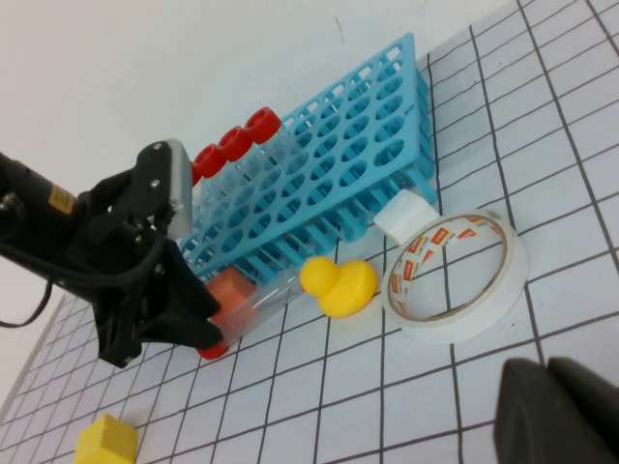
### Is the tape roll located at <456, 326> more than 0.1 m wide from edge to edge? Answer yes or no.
No.

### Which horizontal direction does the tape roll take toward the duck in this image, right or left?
Left.

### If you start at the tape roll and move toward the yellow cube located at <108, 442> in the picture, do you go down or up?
Down.

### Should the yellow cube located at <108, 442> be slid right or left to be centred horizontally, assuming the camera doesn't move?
Right.

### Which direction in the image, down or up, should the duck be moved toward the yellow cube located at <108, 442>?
Down.

